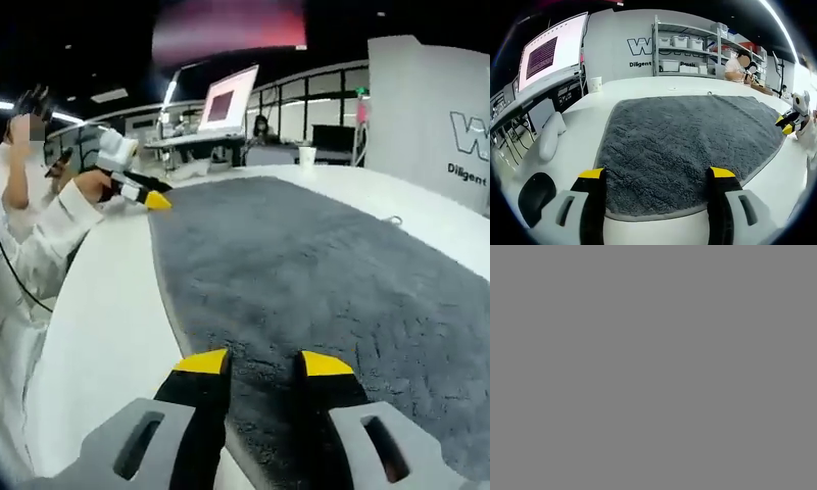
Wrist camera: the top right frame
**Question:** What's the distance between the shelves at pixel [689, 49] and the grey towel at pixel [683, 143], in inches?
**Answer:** About 90.4 in apart.

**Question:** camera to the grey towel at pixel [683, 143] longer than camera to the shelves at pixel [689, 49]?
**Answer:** nope

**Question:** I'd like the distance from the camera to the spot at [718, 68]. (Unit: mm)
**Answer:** 1415 mm from the camera.

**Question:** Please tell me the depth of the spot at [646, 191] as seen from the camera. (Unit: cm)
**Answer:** About 9.4 cm.

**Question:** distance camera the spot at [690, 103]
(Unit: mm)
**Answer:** It's roughly 306 mm from the lens.

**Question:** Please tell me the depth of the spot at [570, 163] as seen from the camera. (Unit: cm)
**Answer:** 12.0 cm from the camera.

